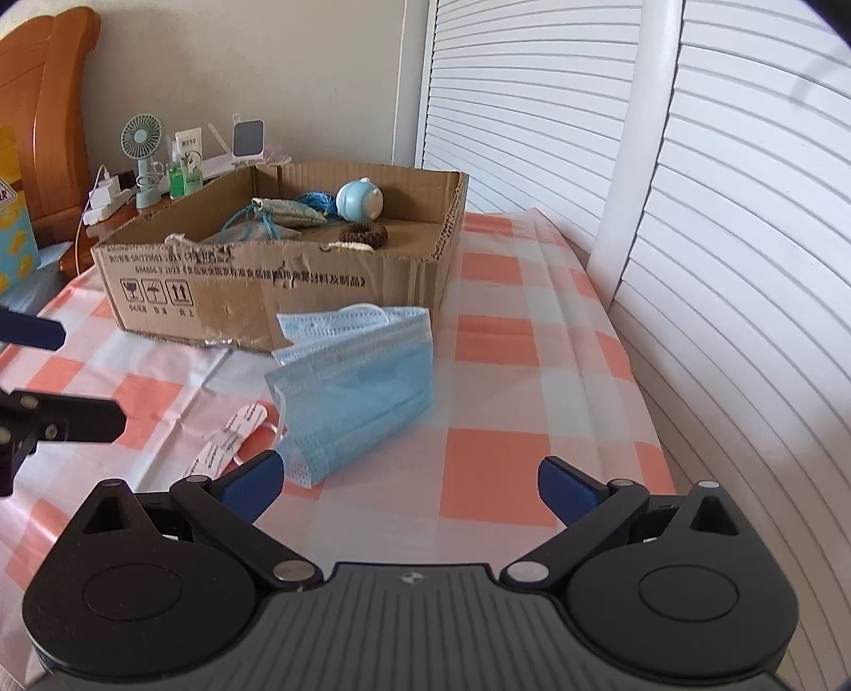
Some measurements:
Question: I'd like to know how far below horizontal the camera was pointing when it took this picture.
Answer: ~38 deg

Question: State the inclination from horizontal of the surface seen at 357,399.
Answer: ~55 deg

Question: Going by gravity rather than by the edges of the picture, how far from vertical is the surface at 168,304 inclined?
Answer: ~1 deg

